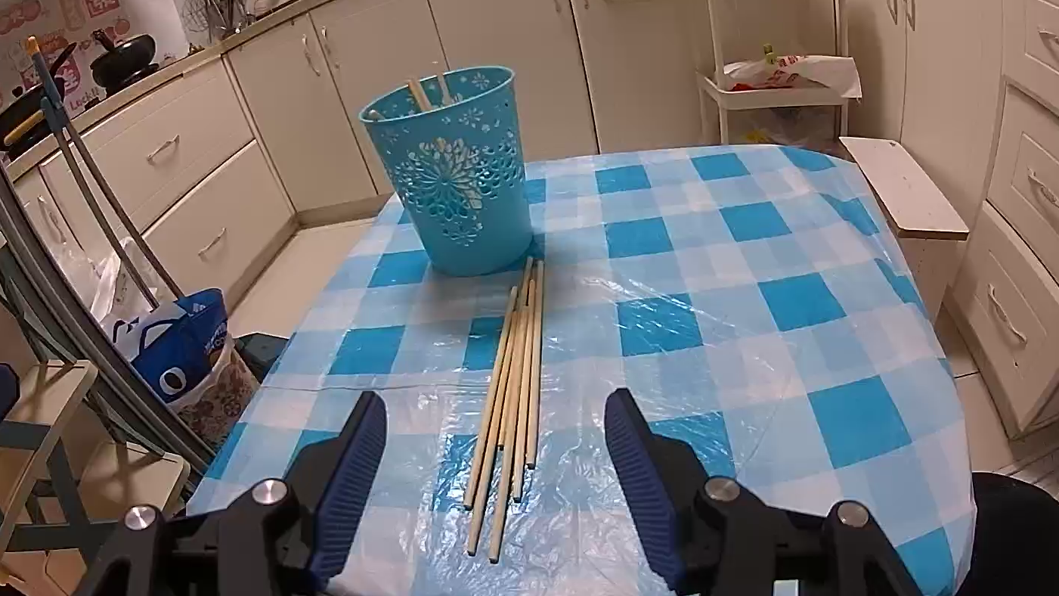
the blue perforated basket at pixel (x=453, y=160) aperture needed ... 10.7 centimeters
